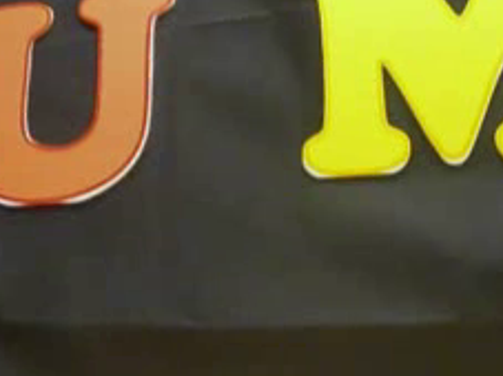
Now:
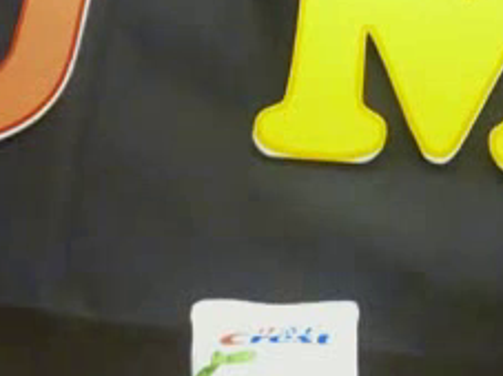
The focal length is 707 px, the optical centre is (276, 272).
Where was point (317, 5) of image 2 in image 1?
[337, 47]
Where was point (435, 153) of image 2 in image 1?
[452, 156]
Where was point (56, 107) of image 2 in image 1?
[141, 159]
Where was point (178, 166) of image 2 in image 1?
[246, 195]
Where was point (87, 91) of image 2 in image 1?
[164, 143]
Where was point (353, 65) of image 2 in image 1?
[374, 92]
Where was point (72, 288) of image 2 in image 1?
[177, 303]
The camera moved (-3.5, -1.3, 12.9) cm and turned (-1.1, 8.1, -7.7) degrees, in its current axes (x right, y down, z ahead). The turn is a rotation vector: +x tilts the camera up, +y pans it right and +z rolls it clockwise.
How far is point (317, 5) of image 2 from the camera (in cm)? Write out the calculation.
Match in image 1: (337, 47)
Lens distortion: too large to triangulate
Estimated depth ≈ 57.8 cm
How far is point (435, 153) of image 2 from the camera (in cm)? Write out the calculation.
Match in image 1: (452, 156)
Lens distortion: too large to triangulate
Estimated depth ≈ 57.1 cm
